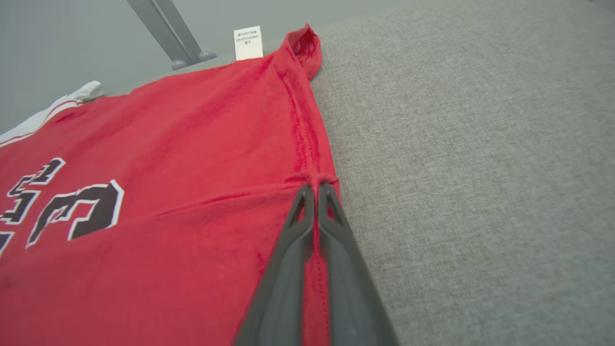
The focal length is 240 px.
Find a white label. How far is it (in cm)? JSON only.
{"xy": [248, 42], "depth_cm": 22.4}
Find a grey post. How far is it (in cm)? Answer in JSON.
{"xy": [168, 33], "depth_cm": 49.9}
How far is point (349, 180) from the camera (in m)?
0.136
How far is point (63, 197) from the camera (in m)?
0.163
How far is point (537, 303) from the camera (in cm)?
9.2
